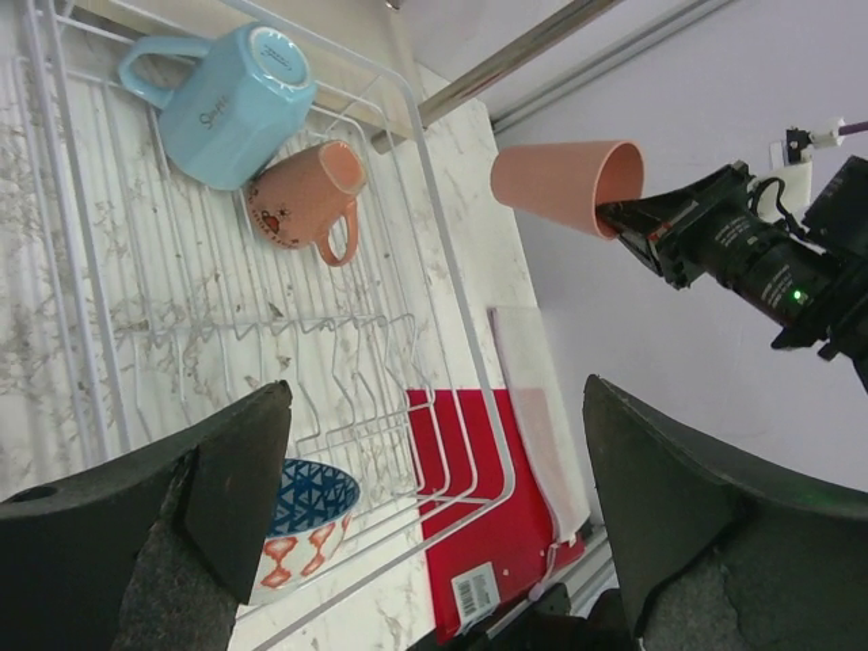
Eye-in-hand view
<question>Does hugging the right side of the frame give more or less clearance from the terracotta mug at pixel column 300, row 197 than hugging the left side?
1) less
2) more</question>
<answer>2</answer>
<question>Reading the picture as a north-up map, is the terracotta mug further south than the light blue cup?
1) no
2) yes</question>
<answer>2</answer>
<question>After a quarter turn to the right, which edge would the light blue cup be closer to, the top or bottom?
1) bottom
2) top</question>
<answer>2</answer>
